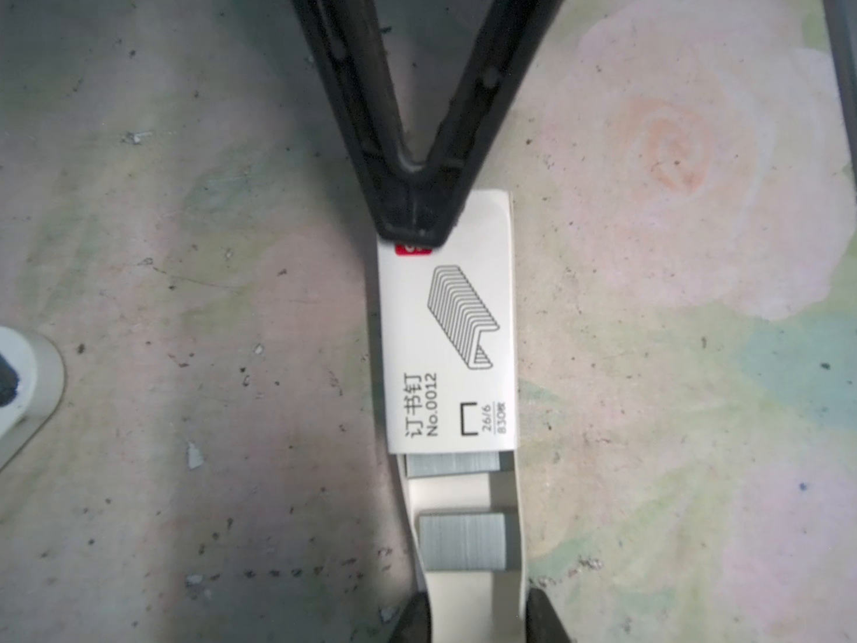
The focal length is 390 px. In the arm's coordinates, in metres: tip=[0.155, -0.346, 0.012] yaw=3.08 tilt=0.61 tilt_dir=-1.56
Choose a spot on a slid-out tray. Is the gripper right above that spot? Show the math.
Slid-out tray: at (463, 629)
Where the gripper would land: (471, 607)
Error right in the image ≈ -0.002 m
Error up in the image ≈ -0.004 m
Image right, in the arm's axes = (cos(yaw), sin(yaw)) = (cos(3.08), sin(3.08)) = (-0.998, 0.062)
Image up, in the arm's axes = (-sin(yaw), cos(yaw)) = (-0.062, -0.998)
Move = error right × image right + error up × image up = -0.002 × (-0.998, 0.062) + (-0.004) × (-0.062, -0.998) = (0.002, 0.004) m
Goal = tip + move = (0.155, -0.346) + (0.002, 0.004) = (0.157, -0.342) m
Length of the move = √(0.002² + 0.004²) = 0.004 m
Lined up (within 0.02 m)? 0.004 < 0.02, so yes
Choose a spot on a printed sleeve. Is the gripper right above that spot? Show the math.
Printed sleeve: at (450, 362)
Where the gripper would land: (471, 607)
Error right in the image ≈ -0.003 m
Error up in the image ≈ 0.053 m
Image right, in the arm's axes = (cos(yaw), sin(yaw)) = (cos(3.08), sin(3.08)) = (-0.998, 0.062)
Image up, in the arm's axes = (-sin(yaw), cos(yaw)) = (-0.062, -0.998)
Move = error right × image right + error up × image up = -0.003 × (-0.998, 0.062) + 0.053 × (-0.062, -0.998) = (0.000, -0.053) m
Goal = tip + move = (0.155, -0.346) + (0.000, -0.053) = (0.155, -0.399) m
Length of the move = √(0.000² + (-0.053)²) = 0.053 m
Lined up (within 0.02 m)? 0.053 ≥ 0.02, so no
